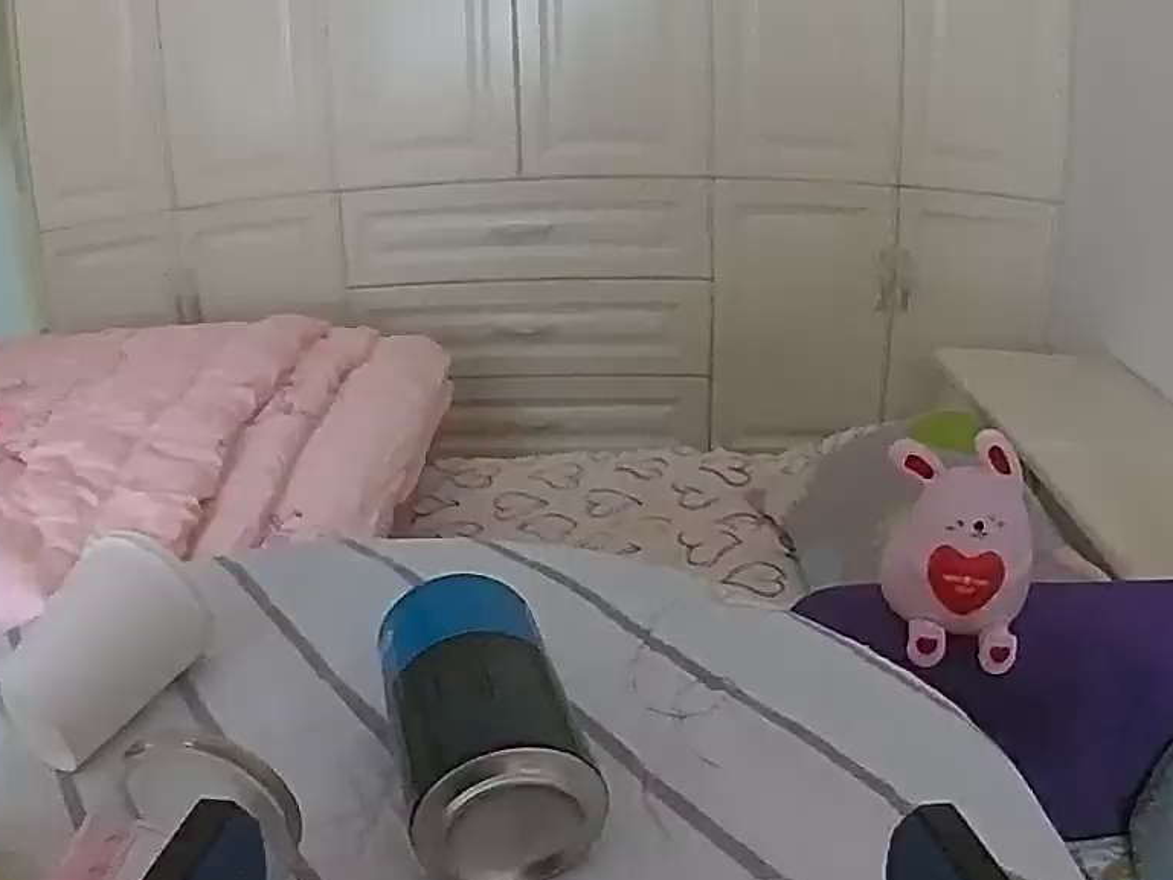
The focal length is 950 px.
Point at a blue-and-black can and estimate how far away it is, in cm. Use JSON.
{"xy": [508, 793], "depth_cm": 28.2}
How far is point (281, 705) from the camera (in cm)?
39.3
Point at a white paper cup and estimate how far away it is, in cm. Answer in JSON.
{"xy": [127, 621], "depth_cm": 36.6}
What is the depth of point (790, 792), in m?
0.337
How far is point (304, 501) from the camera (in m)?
1.112
